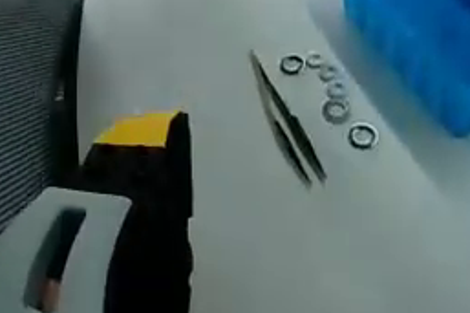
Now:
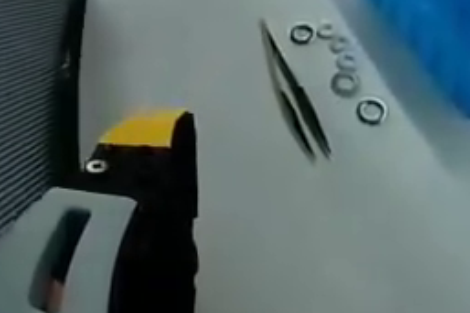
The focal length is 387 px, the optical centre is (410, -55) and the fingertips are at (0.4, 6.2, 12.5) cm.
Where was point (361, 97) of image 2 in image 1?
[352, 123]
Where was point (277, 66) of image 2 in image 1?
[269, 97]
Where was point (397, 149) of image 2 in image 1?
[389, 170]
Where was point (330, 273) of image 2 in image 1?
[329, 291]
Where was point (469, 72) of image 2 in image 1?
[454, 92]
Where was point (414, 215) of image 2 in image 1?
[408, 232]
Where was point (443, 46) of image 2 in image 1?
[429, 69]
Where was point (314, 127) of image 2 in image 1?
[308, 154]
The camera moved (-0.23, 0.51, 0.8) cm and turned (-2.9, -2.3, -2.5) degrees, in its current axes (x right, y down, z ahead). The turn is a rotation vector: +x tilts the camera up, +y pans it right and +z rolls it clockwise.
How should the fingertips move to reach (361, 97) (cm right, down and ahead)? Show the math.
Match in image 1: (352, 123)
Lens distortion: too large to triangulate
Estimated depth: about 22.7 cm
Right of the camera: about -3.1 cm
Down from the camera: about 9.5 cm
From the fingertips = (right, down, depth) - fingertips = (-3.1, 9.5, 22.7) - (0.4, 6.2, 12.5) = (-3.5, 3.3, 10.2) cm
Between the fingers? no
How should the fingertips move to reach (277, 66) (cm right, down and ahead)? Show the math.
Match in image 1: (269, 97)
Lens distortion: too large to triangulate
Estimated depth: about 23.9 cm
Right of the camera: about -8.9 cm
Down from the camera: about 8.1 cm
From the fingertips = (right, down, depth) - fingertips = (-8.9, 8.1, 23.9) - (0.4, 6.2, 12.5) = (-9.3, 1.9, 11.4) cm
Between the fingers? no
